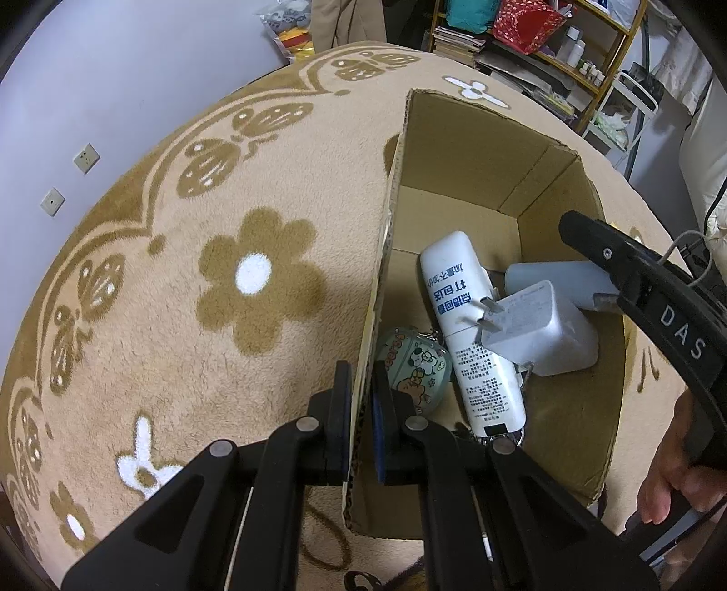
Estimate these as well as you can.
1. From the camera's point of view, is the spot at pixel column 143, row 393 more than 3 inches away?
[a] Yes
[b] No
a
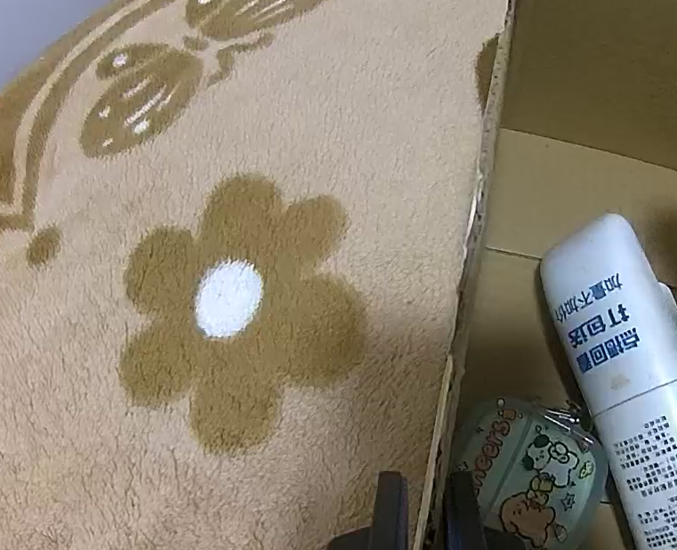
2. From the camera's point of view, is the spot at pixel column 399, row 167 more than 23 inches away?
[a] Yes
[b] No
b
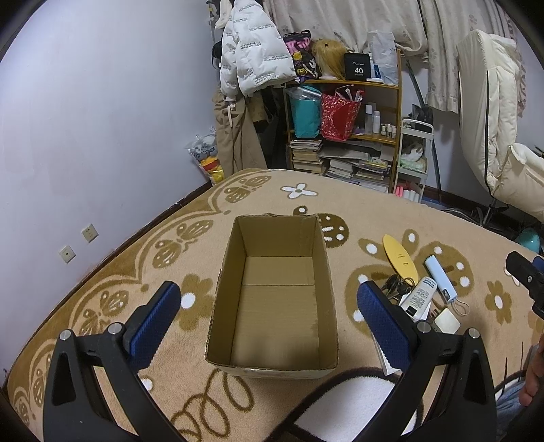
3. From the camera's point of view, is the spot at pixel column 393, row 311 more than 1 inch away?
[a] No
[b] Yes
b
